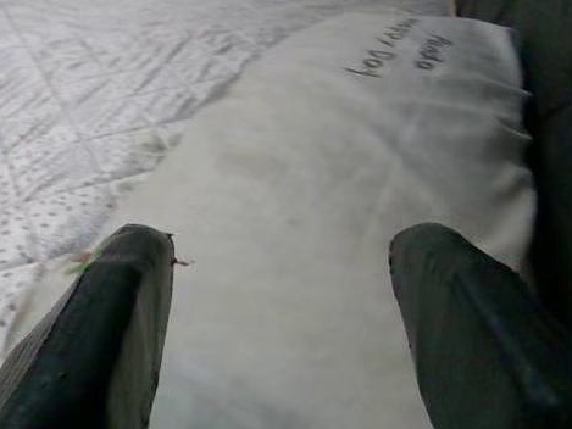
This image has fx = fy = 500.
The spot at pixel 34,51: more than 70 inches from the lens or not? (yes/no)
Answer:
no
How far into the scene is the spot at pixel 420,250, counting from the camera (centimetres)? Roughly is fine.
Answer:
10 centimetres
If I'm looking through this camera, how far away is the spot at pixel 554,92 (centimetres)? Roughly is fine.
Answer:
44 centimetres
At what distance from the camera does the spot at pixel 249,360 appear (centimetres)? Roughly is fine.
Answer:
25 centimetres
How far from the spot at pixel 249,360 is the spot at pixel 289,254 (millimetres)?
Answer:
63 millimetres
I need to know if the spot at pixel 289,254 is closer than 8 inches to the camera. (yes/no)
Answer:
no
